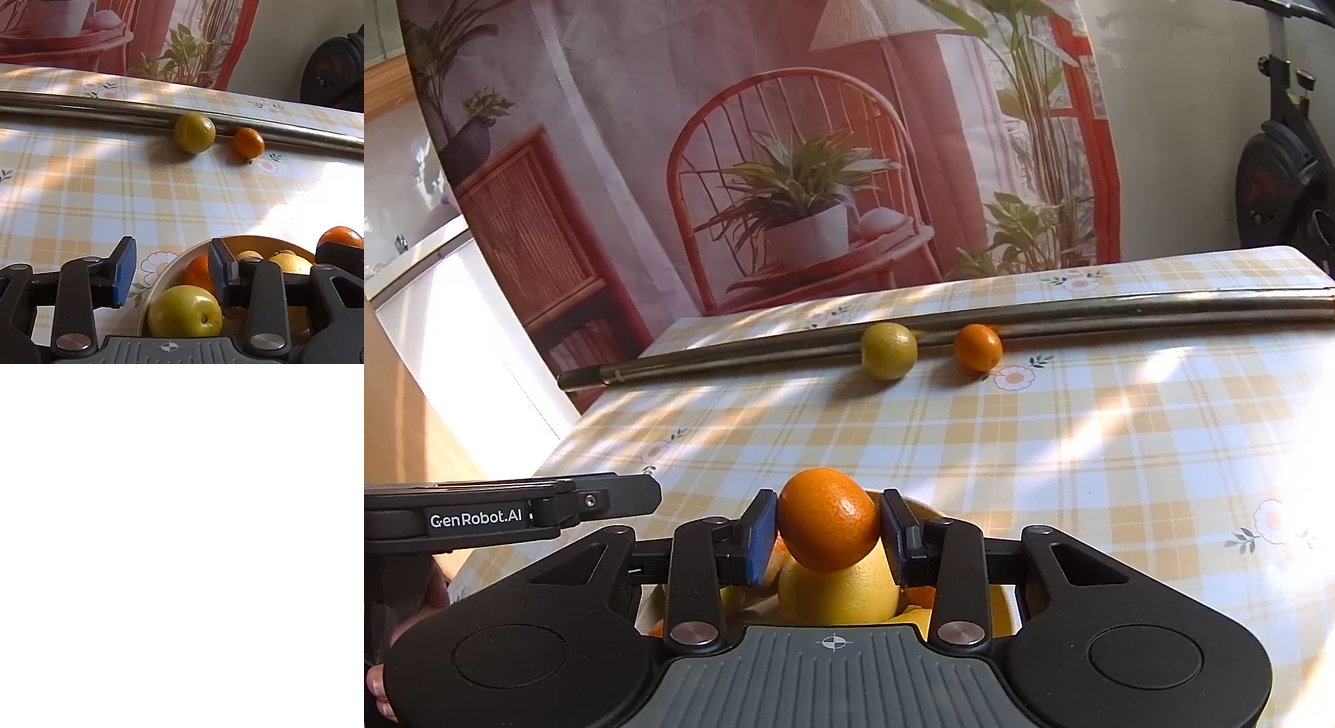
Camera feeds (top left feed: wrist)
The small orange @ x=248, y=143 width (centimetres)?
~4.0 cm

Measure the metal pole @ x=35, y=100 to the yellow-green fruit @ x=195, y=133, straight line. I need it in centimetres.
~18.9 cm

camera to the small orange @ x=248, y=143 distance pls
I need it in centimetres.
~39.0 cm

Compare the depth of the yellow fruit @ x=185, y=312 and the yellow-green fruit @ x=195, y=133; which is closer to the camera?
the yellow fruit

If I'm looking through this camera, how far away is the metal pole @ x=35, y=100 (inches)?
~14.1 in

